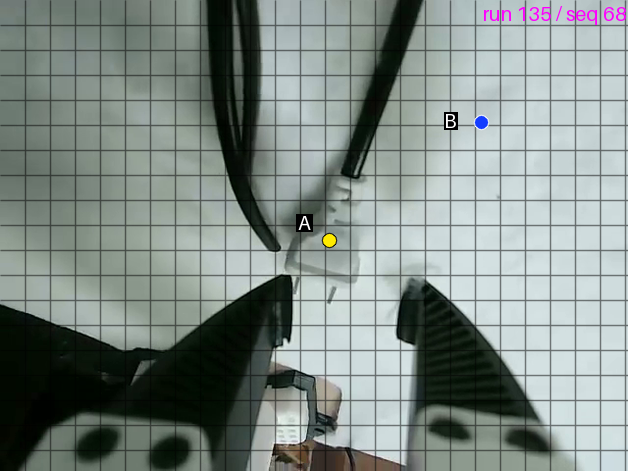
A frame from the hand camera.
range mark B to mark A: 5 cm
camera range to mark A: 13 cm
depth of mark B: 11 cm
